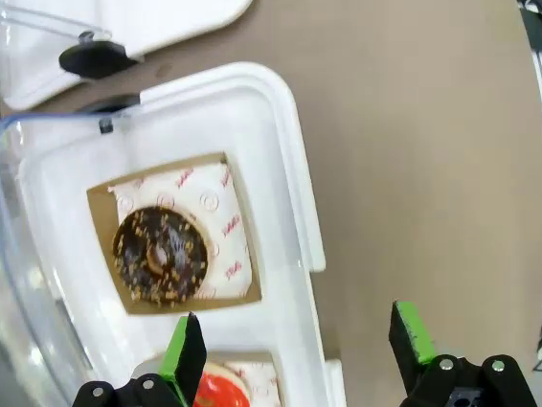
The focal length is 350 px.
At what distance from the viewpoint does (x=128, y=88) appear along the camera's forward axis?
0.305m

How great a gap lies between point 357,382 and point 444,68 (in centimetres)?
32.7

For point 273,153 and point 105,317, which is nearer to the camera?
point 273,153

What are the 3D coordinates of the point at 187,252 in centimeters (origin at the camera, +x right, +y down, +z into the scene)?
(-7.3, 4.3, 29.6)

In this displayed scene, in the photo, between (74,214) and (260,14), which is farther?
(74,214)

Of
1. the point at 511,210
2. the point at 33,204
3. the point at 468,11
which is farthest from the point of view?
the point at 33,204

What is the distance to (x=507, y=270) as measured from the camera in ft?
0.962

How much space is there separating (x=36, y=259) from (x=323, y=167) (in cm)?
32.9

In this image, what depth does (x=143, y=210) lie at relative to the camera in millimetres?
297

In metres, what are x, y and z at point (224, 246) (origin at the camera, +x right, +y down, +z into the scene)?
(-0.043, 0.040, 0.317)

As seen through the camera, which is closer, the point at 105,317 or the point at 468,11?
the point at 468,11

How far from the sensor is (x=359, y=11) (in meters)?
0.267

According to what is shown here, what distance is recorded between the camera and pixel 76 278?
35.1 centimetres

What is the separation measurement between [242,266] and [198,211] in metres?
0.066

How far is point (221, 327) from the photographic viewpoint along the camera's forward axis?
335mm

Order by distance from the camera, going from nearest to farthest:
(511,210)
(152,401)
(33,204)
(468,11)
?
1. (152,401)
2. (468,11)
3. (511,210)
4. (33,204)

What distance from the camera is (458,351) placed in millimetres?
312

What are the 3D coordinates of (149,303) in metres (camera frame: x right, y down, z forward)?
(-0.116, 0.095, 0.311)

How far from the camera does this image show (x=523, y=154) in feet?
0.888

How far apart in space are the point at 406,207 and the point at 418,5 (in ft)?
0.612

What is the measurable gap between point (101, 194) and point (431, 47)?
332 millimetres

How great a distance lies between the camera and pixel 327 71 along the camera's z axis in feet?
0.923

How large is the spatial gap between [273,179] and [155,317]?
0.639ft
